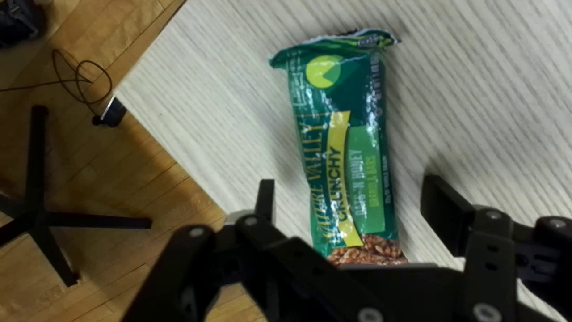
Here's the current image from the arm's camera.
point (338,197) distance to camera: 0.162 meters.
point (466,298) camera depth: 0.075 meters.
viewer distance to point (40,103): 1.121 meters.
point (527,227) depth (from camera): 0.123 meters.
point (146,255) distance from viewpoint: 1.253 meters.
sensor-to-point (142,74) distance: 0.179 meters.
